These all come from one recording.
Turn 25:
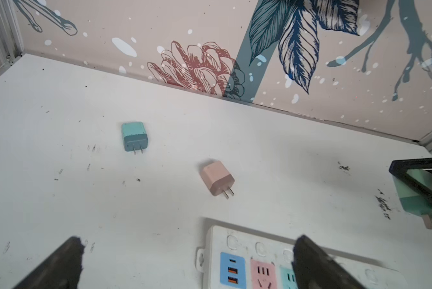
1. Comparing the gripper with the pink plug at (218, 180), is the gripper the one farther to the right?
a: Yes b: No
b
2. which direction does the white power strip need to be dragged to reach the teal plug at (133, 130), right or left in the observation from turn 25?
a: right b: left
b
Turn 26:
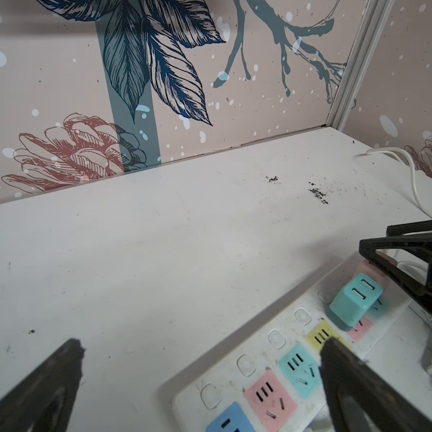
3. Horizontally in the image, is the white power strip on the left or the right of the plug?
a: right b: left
b
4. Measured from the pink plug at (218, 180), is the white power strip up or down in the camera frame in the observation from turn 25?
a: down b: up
a
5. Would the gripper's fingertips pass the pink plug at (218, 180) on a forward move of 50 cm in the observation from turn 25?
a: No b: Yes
b
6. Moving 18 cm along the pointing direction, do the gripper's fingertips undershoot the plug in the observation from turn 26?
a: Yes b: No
b
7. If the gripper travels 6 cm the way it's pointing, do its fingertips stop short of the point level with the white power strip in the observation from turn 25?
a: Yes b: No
a
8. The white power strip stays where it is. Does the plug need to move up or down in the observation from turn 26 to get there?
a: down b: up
a
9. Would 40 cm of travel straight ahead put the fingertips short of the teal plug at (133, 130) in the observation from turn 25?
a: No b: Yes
a
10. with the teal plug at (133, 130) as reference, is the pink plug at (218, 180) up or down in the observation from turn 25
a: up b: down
b
